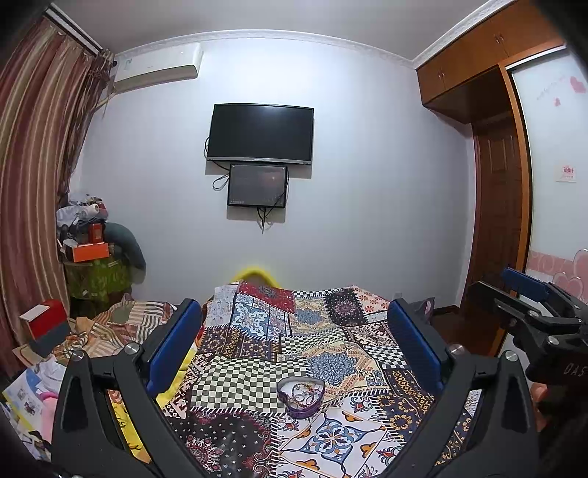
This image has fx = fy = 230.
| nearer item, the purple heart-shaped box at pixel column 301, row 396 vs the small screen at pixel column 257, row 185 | purple heart-shaped box |
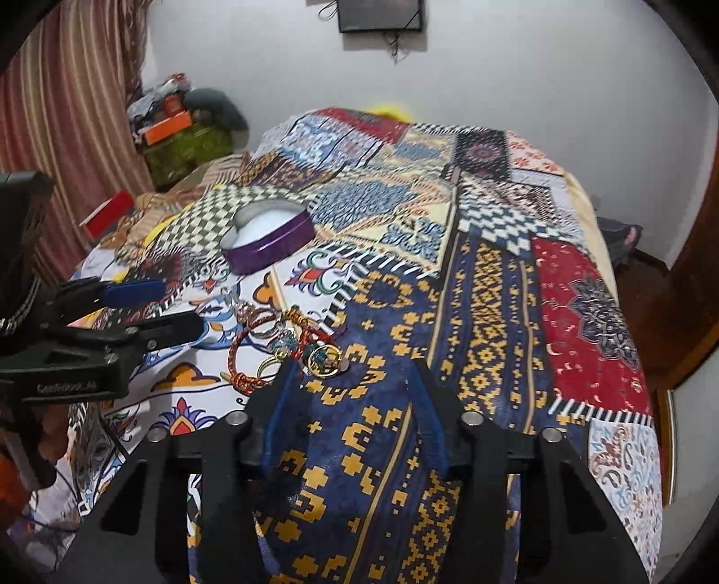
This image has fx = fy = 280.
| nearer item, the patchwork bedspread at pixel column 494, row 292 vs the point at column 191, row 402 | point at column 191, row 402 |
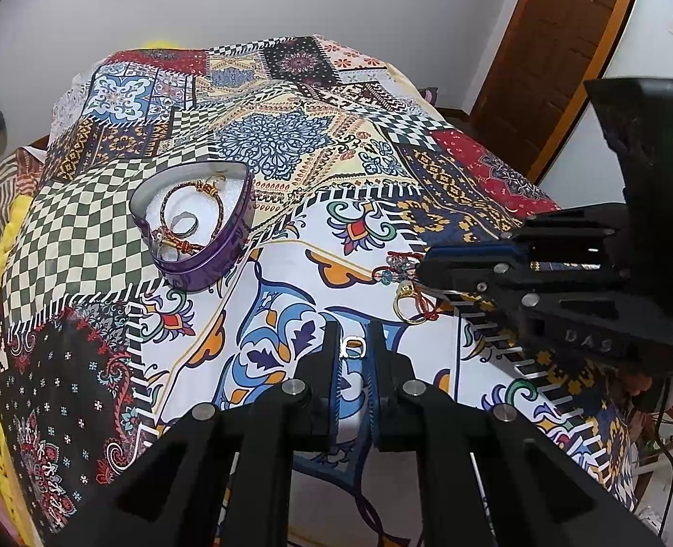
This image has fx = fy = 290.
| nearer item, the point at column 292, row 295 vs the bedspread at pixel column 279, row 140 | point at column 292, row 295 |
